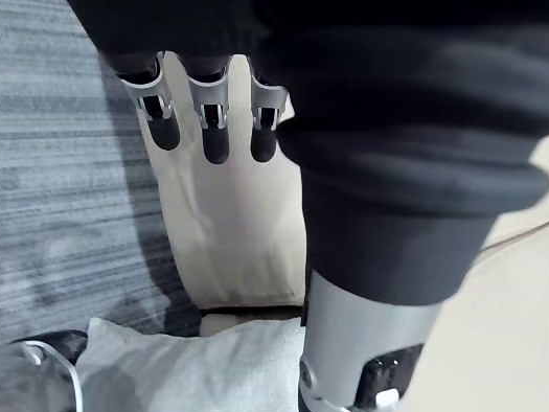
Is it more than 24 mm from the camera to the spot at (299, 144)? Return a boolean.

True

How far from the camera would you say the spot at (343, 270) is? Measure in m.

0.063 m

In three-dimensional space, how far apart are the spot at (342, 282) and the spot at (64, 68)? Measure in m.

0.611 m

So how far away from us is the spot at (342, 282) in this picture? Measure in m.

0.064 m

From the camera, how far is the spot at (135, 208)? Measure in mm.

518 mm

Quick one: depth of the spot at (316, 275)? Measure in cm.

7.1 cm

